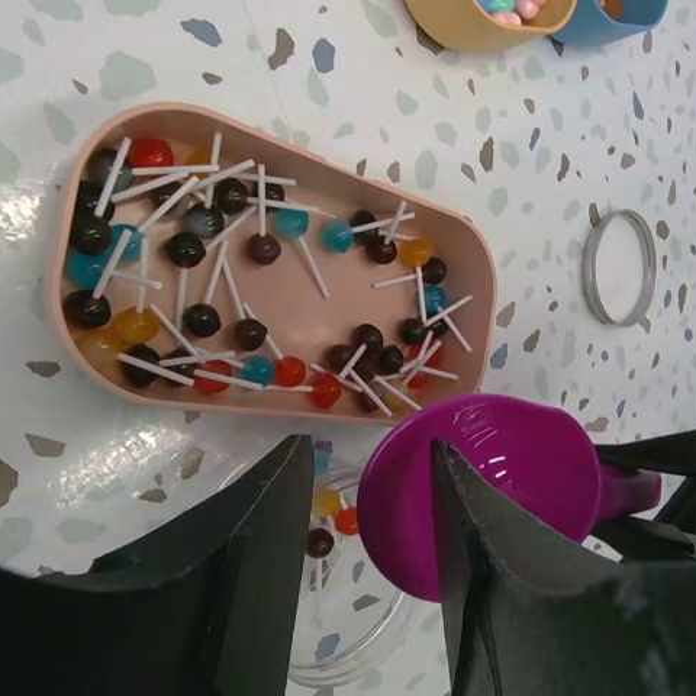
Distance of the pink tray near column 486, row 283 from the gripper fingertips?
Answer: It's 15.6 centimetres.
